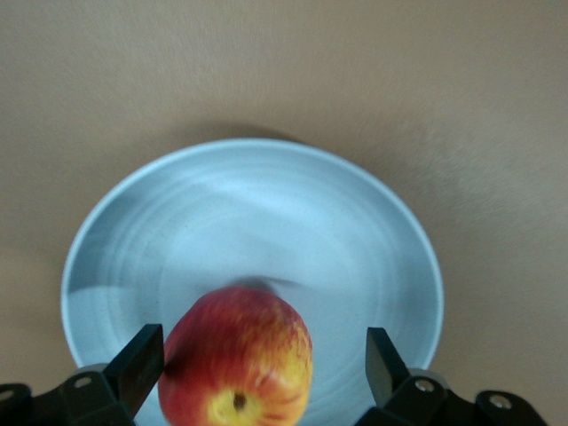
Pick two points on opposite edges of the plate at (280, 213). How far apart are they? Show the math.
Real span ≈ 18.8 cm
Opposite edges: (82, 226), (441, 322)
Span in the image = √((441 - 82)² + (322 - 226)²) = 372 px
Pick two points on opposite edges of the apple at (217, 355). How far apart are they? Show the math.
Real span ≈ 6.1 cm
Opposite edges: (165, 355), (311, 355)
Span in the image = 311 - 165 = 146 px
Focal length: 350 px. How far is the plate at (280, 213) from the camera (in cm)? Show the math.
Distance from the camera = focal length · real span / span in the image = 350 · 18.8 / 372 = 17.7 cm
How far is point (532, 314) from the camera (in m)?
0.22
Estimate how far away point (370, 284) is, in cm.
19.3
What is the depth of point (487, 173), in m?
0.19
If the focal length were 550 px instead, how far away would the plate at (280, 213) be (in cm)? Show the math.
Distance from the camera = focal length · real span / span in the image = 550 · 18.8 / 372 = 27.8 cm
